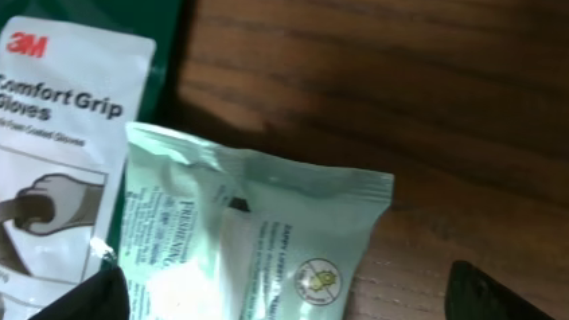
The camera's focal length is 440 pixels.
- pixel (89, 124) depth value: 14.8 cm
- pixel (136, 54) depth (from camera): 14.8 cm
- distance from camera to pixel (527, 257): 13.5 cm
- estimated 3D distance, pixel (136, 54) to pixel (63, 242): 6.8 cm
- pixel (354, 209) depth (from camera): 12.9 cm
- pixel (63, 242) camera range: 14.5 cm
